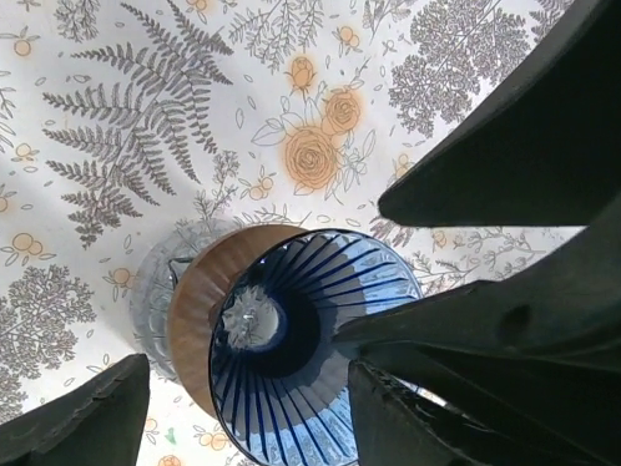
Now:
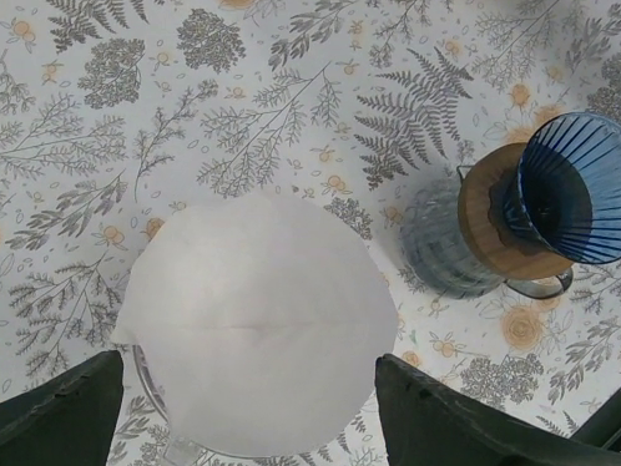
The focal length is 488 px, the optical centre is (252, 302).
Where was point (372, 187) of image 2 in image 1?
[87, 242]
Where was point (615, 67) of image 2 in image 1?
[426, 26]
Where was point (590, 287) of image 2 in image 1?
hidden
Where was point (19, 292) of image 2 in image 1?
out of view
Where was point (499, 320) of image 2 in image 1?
hidden
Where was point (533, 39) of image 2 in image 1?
out of view
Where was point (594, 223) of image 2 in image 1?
hidden
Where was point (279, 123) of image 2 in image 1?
out of view
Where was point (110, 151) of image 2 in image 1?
out of view
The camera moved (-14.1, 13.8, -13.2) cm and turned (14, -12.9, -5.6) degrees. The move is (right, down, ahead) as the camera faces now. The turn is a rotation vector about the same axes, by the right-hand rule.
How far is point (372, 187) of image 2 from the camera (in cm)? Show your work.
Same point in image 1: (87, 242)
Lens distortion: small
Without the rotation = (87, 242) rotated by (-14, 12.9, 5.6) degrees = (204, 352)
Parallax in x = 204 - 372 = -168 px
Pixels from centre = 204 - 252 = -48 px
Depth = (focal length × move right - pixels from centre × move ahead) / parallax = (488 × (-14.1) - (-48) × (-13.2)) / (-168) = (-6880.8 - 633.6) / (-168) = -7514.4 / (-168) = 44.7 cm
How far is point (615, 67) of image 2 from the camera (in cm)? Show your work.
Same point in image 1: (426, 26)
Lens distortion: small
Without the rotation = (426, 26) rotated by (-14, 12.9, 5.6) degrees = (559, 168)
Parallax in y = 168 - 67 = 101 px
Pixels from centre = 168 - 302 = -134 px
Depth = (focal length × move down - pixels from centre × move ahead) / parallax = (488 × 13.8 - (-134) × (-13.2)) / 101 = (6734.4 - 1768.8) / 101 = 4965.6 / 101 = 49.2 cm
